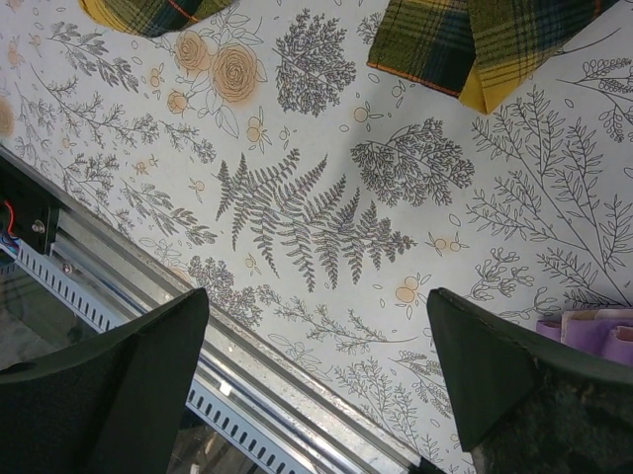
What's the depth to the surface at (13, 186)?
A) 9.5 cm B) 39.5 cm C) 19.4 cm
B)
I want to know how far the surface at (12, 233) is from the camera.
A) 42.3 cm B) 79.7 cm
A)
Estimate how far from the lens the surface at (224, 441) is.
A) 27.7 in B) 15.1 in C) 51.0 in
B)
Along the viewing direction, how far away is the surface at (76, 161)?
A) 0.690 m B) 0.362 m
B)
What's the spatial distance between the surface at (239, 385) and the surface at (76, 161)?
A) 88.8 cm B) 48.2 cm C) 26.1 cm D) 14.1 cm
C)
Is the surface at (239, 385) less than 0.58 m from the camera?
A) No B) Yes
B)
